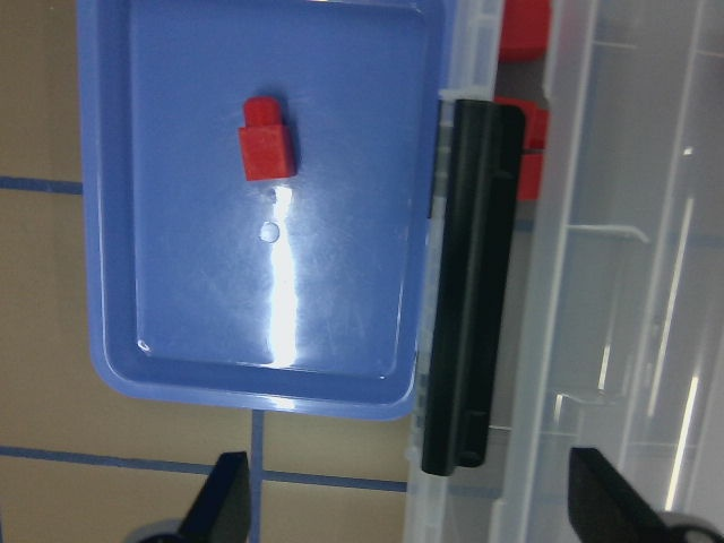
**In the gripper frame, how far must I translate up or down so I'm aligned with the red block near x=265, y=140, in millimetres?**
It's 126 millimetres up in the gripper's frame.

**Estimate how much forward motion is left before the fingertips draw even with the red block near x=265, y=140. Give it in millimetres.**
Approximately 223 millimetres.

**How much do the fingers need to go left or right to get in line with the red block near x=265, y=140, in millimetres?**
About 84 millimetres to the left.

